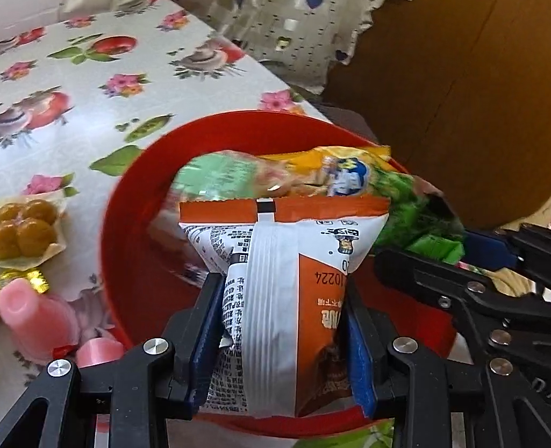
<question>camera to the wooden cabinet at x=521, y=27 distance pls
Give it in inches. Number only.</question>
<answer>20.0</answer>
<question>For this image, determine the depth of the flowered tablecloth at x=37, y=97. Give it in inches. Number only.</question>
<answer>10.8</answer>
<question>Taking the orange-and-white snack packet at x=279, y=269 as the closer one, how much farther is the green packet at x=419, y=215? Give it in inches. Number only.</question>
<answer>1.8</answer>
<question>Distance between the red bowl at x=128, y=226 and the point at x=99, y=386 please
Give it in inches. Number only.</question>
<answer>5.3</answer>
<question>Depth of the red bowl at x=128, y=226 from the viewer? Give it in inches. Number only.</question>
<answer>7.3</answer>
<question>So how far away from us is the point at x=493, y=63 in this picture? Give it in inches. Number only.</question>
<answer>24.2</answer>
